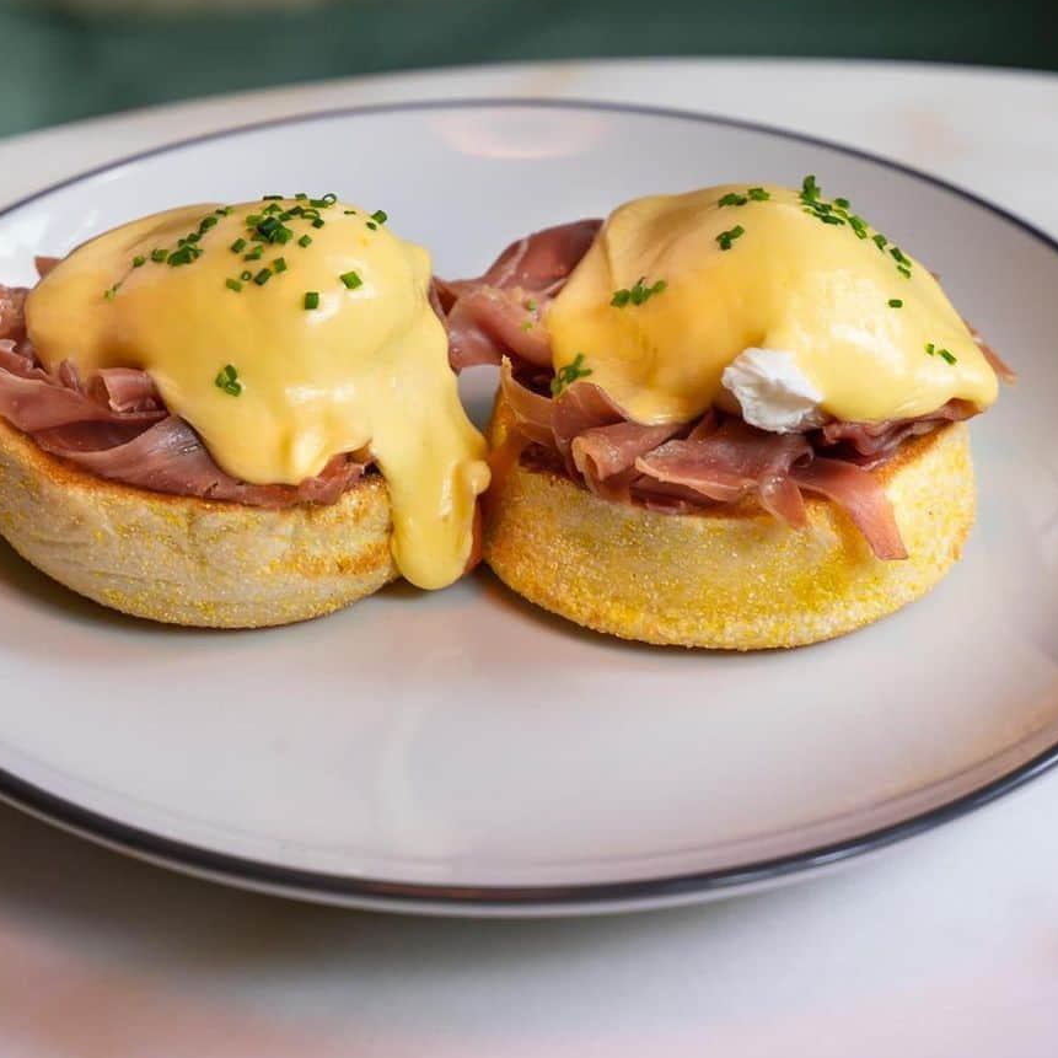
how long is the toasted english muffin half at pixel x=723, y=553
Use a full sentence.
The estimate for the length of the toasted english muffin half at pixel x=723, y=553 is 86 mm.

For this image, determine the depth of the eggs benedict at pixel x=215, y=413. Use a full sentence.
The distance from the camera to the eggs benedict at pixel x=215, y=413 is 460 mm.

